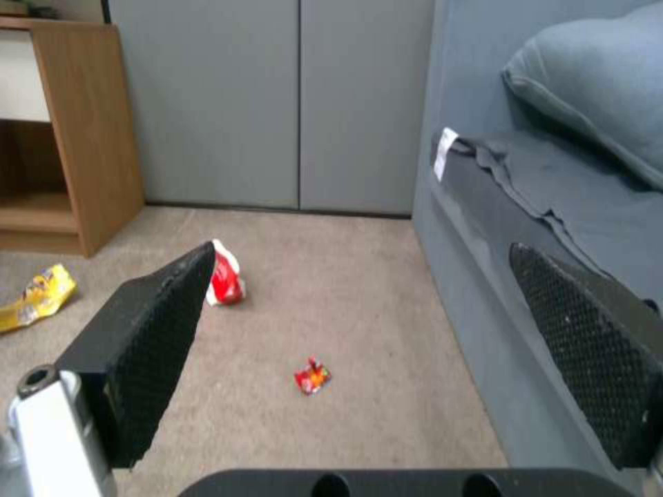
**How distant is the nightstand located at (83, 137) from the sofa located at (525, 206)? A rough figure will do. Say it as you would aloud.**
One hundred four centimetres

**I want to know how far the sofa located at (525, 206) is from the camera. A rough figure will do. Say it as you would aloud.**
Forty-seven centimetres

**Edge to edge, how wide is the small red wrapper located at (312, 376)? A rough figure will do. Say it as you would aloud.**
Six centimetres

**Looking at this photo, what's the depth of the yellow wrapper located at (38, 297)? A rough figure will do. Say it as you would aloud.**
Seventy-five centimetres

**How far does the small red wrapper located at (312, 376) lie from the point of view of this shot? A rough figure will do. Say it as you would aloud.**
Sixty-five centimetres

